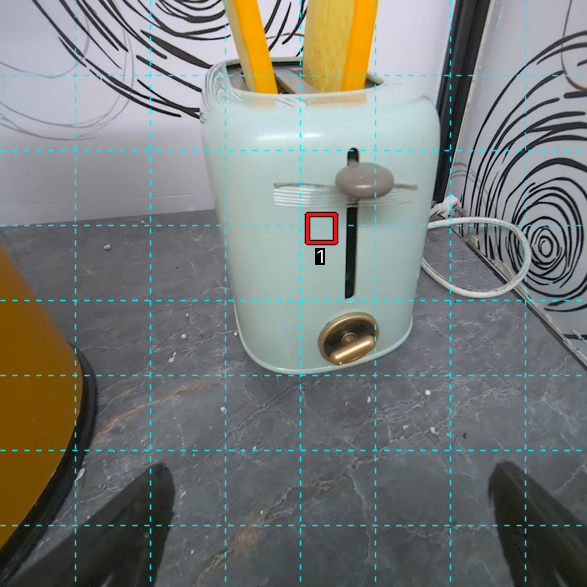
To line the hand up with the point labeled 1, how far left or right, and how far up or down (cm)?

left: 0.8, up: 4.1

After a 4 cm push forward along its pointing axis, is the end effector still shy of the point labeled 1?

Yes.

